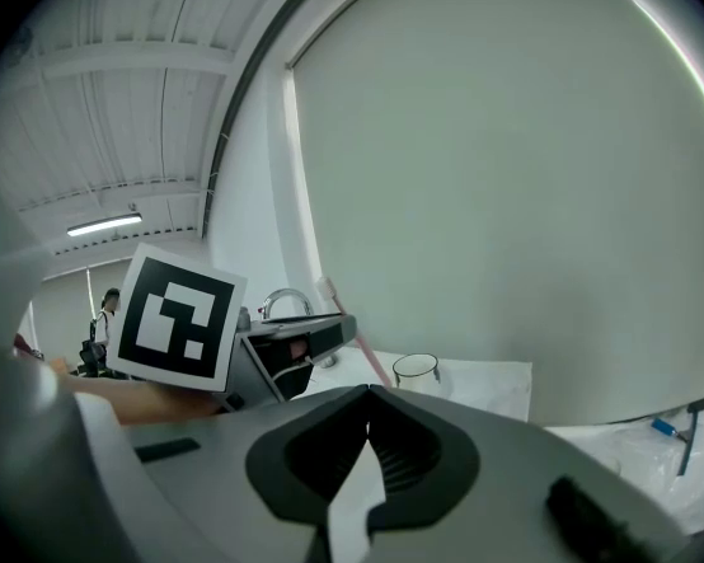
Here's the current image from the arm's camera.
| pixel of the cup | (x=416, y=370) |
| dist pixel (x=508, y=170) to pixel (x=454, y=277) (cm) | 30.6 |
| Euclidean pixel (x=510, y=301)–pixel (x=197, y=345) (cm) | 55.9 |
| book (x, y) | Not visible |
